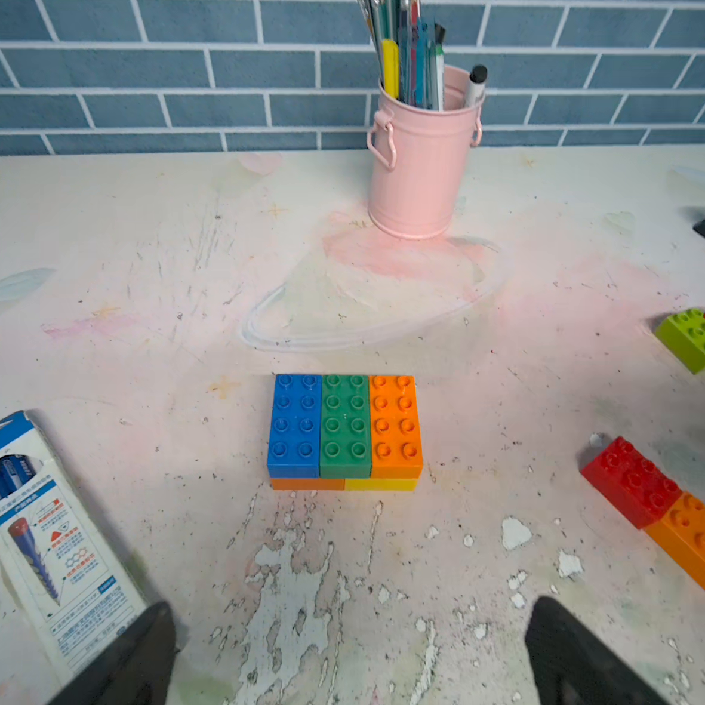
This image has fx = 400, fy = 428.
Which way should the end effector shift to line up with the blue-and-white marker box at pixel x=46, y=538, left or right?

Hmm, left.

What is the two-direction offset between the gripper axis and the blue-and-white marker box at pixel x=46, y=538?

Shift 18.0 cm left and 9.9 cm down.

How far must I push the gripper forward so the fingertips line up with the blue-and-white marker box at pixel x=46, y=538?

Around 10.9 cm forward.

